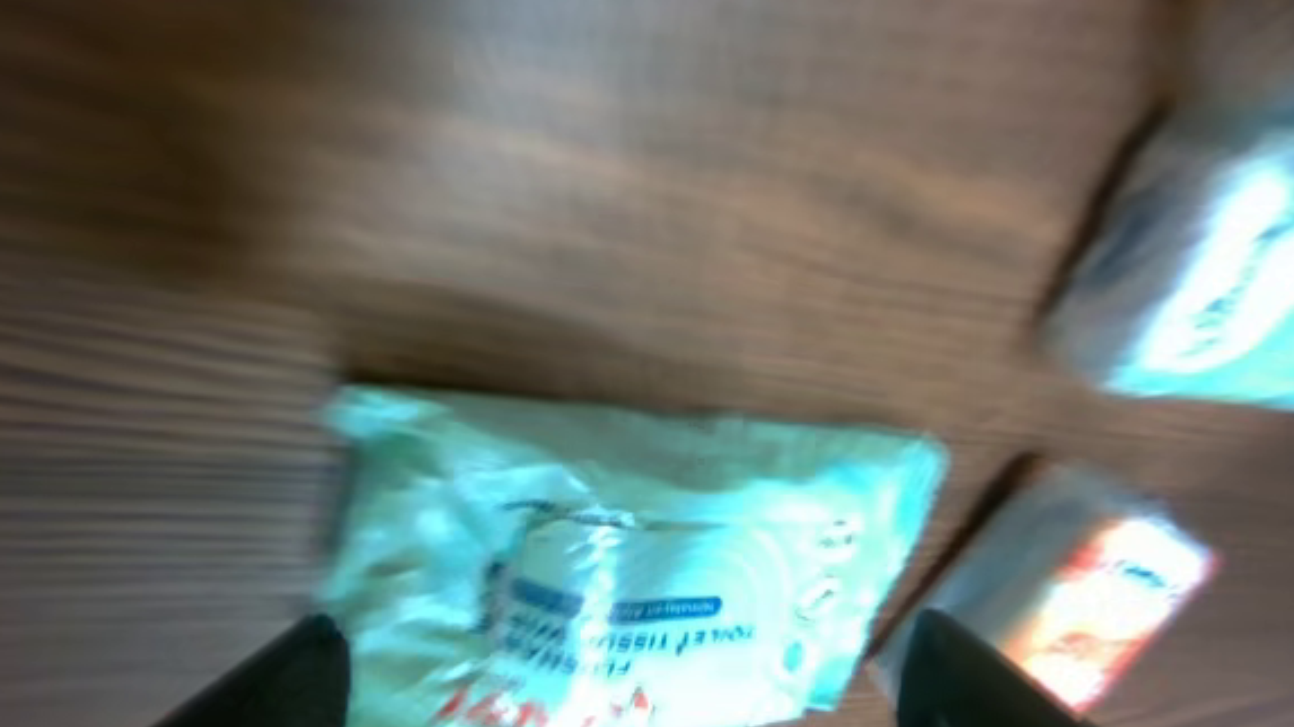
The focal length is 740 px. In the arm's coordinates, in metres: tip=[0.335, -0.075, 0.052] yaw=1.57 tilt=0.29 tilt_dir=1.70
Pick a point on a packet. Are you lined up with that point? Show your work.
Packet: at (615, 572)
Spot straight below the gripper: (538, 511)
Gap right in the image ≈ 0.014 m
Gap up in the image ≈ -0.014 m
Image right, in the arm's axes = (cos(yaw), sin(yaw)) = (cos(1.57), sin(1.57)) = (0.001, 1.000)
Image up, in the arm's axes = (-sin(yaw), cos(yaw)) = (-1.000, 0.001)
Move = gap right × image right + gap up × image up = 0.014 × (0.001, 1.000) + (-0.014) × (-1.000, 0.001) = (0.014, 0.014) m
Target = tip + move = (0.335, -0.075) + (0.014, 0.014) = (0.349, -0.061) m
Distance to move = √(0.014² + 0.014²) = 0.01980 m
Lined up (within 0.02 m)? 0.01980 < 0.02, so yes
